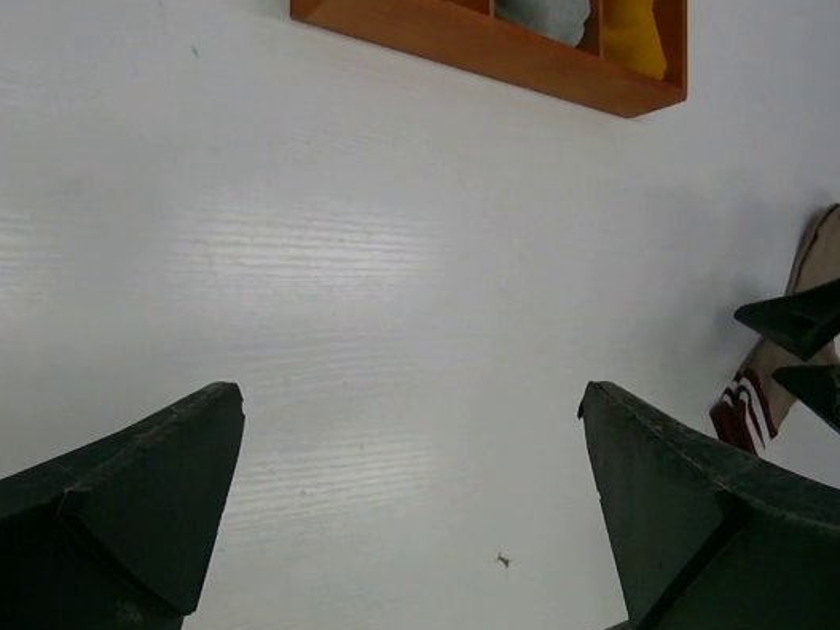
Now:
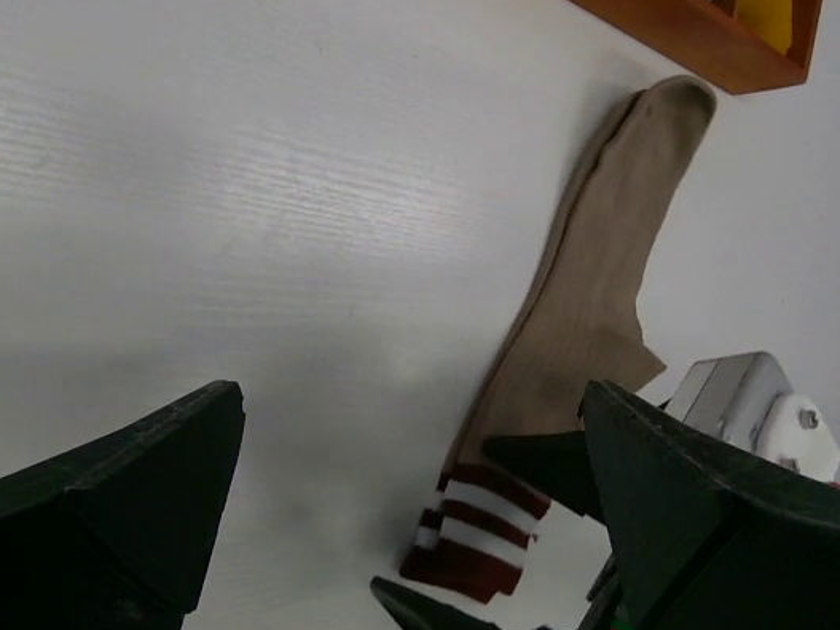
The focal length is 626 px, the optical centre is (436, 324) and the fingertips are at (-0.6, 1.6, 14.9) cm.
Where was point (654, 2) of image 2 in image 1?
[523, 56]
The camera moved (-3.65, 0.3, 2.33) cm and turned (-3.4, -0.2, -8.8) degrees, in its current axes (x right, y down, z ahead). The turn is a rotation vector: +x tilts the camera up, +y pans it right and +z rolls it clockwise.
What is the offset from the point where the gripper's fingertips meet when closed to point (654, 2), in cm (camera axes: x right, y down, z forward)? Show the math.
Match in image 1: (523, 56)
Lens distortion: small
Without the rotation = (523, 56) rotated by (3.4, 0.2, 8.8) degrees = (572, 28)
Disparity in x = 572 - 654 = -82 px
Pixels from centre = 572 - 436 = 136 px
Depth = (focal length * move right - pixels from centre * move ahead) / disparity = (626 * (-3.65) - 136 * 2.33) / (-82) = (-2284.9 - 316.88) / (-82) = -2601.78 / (-82) = 31.7 cm
Right of the camera ~ 11.2 cm
Down from the camera ~ -16.5 cm
From the fingertips = (right, down, depth) - fingertips = (11.2, -16.5, 31.7) - (-0.6, 1.6, 14.9) = (11.8, -18.1, 16.8) cm
Between the fingers? no
